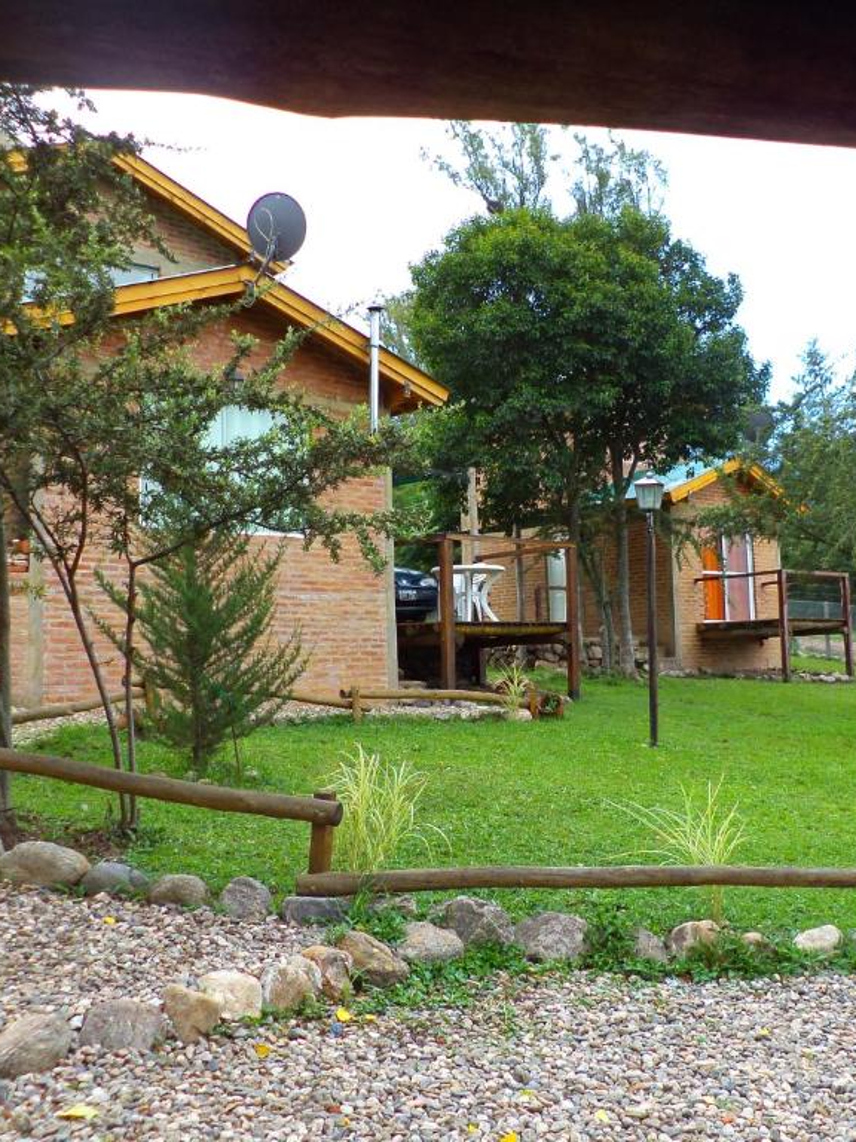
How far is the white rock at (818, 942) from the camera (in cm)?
539.5
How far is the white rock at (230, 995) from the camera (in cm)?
418.4
